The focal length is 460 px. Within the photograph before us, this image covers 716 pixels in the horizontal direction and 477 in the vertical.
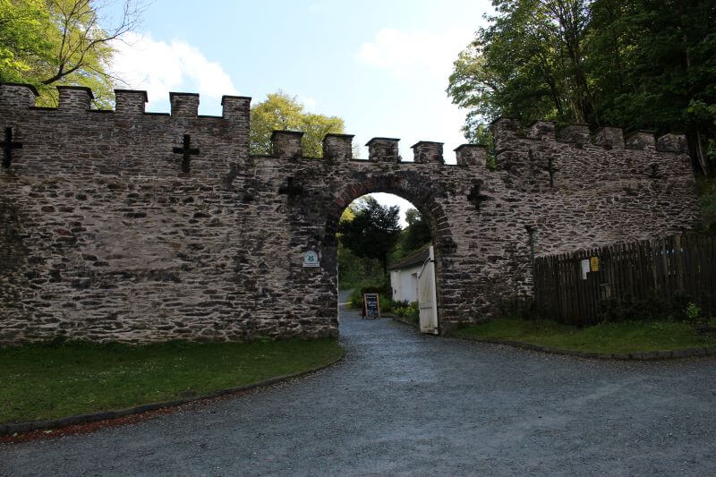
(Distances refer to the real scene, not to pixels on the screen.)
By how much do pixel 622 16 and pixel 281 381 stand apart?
58.6 ft

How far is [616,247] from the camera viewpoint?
10234 mm

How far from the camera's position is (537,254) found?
13.0 metres

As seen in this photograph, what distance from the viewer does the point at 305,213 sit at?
1139 cm

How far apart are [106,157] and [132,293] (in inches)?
125

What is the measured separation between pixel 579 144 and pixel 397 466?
12.8 meters

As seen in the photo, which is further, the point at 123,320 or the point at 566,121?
the point at 566,121

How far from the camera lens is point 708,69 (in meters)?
13.8

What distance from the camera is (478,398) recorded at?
18.8ft

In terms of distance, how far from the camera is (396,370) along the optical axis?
26.0 ft

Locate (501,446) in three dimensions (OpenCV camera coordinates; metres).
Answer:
(1.24, 1.79, 4.00)

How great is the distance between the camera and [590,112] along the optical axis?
73.2 ft

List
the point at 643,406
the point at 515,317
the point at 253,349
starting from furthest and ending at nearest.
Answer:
the point at 515,317 → the point at 253,349 → the point at 643,406

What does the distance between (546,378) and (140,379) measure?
6.00 meters

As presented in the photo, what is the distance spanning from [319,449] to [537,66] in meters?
21.9

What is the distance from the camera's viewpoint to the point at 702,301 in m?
9.08

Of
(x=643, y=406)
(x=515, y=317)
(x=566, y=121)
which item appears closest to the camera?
(x=643, y=406)

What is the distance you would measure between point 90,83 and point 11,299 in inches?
427

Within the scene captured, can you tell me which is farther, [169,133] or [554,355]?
[169,133]

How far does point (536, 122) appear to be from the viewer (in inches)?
533

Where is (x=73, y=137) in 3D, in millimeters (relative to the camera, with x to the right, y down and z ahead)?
(-6437, -2291, 10523)

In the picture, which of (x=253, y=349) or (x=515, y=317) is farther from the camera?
(x=515, y=317)

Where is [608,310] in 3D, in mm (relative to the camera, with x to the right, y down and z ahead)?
(5335, 1546, 9906)
